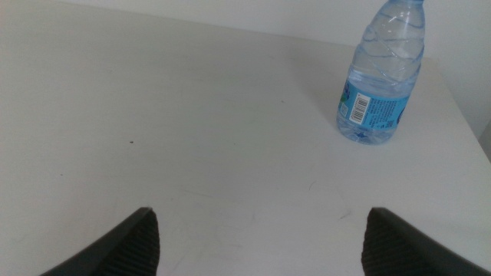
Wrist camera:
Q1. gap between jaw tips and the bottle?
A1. 25.7 cm

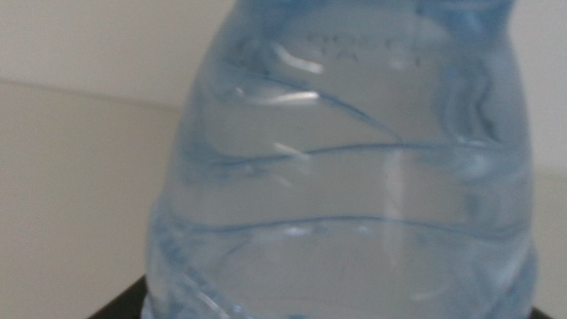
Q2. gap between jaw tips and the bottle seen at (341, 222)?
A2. 17.4 cm

